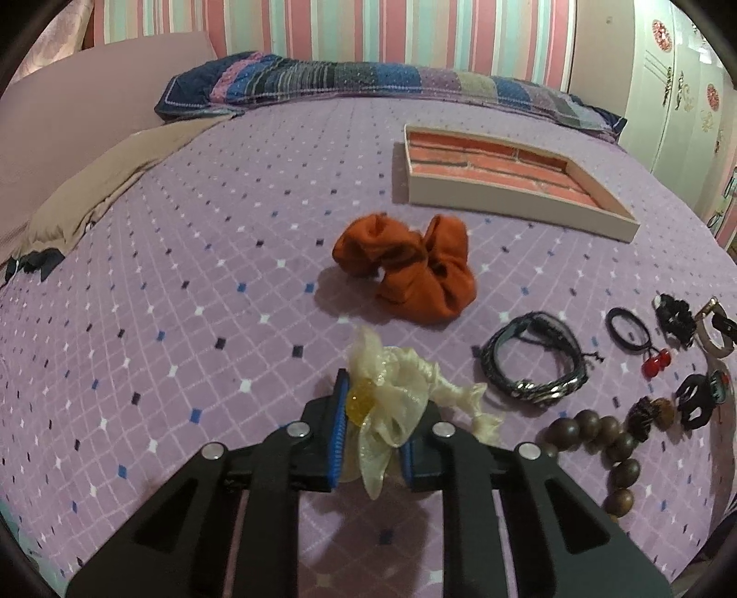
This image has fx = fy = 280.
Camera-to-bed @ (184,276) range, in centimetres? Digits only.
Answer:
20.6
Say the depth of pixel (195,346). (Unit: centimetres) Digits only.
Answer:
16.1
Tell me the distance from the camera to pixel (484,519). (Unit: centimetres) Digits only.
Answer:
4.2
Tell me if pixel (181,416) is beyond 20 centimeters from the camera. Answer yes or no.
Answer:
no
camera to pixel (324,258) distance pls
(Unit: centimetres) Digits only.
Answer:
21.8
